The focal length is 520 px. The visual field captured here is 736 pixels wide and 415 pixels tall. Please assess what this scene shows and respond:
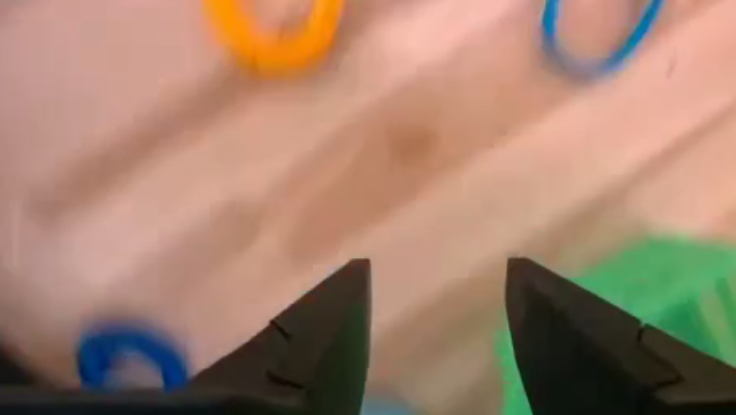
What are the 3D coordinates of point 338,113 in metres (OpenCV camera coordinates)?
(-0.011, -0.037, 0.206)

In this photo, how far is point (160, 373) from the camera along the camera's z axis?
0.754 feet

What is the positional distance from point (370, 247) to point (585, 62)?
0.385 feet

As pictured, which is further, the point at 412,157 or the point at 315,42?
the point at 412,157

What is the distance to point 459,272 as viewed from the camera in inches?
9.12

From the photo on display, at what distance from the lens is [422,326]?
0.784 ft

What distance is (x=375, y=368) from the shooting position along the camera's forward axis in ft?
0.798

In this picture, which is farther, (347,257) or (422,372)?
(422,372)

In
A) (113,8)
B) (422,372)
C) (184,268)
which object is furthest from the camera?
(422,372)

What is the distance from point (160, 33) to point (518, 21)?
0.135m

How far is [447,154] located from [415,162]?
14 mm

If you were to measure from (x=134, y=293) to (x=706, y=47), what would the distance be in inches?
10.22

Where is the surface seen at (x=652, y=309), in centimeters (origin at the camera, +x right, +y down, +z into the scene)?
(10.1, 3.6, 18.0)

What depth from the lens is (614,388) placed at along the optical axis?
6.5 cm

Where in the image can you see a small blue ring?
[129, 359]

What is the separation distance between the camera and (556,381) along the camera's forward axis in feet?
0.270

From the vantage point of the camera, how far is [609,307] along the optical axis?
80 mm

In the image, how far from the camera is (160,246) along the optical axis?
21.7 centimetres
